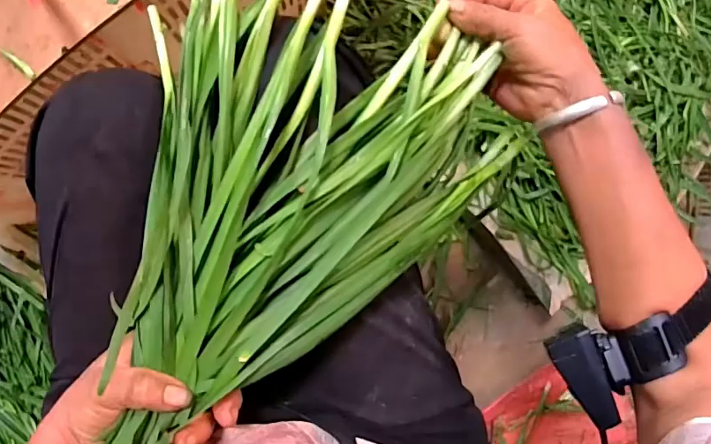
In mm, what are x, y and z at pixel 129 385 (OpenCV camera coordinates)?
(-128, 90, 276)

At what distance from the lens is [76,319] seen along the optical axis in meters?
0.33

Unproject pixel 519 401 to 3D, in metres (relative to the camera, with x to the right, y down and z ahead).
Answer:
(0.258, 0.274, 0.783)

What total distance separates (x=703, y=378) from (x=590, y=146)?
0.499 ft

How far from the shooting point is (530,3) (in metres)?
0.32

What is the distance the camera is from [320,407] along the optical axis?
13.56 inches

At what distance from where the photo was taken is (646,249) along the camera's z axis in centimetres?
28.0

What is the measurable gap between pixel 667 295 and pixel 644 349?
3.4cm

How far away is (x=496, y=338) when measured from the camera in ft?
2.58

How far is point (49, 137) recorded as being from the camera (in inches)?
12.62

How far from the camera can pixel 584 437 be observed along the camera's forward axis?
787 mm

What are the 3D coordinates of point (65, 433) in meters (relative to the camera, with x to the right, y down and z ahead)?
(-0.187, 0.131, 0.291)

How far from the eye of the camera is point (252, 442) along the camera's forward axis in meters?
0.31

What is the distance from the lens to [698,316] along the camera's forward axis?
0.27m
